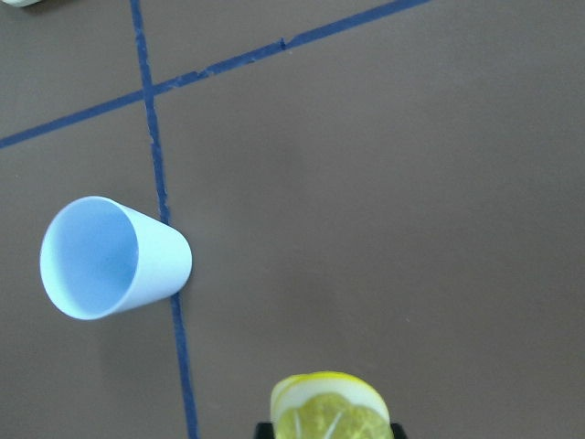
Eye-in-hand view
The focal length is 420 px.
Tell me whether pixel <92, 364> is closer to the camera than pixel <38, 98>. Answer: yes
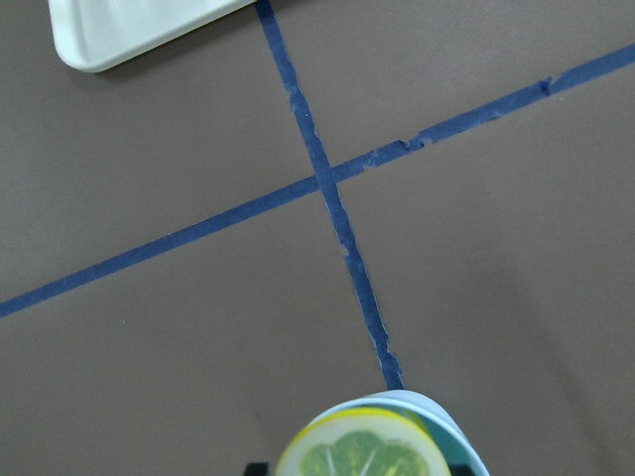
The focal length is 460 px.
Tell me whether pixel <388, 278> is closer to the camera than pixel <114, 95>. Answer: yes
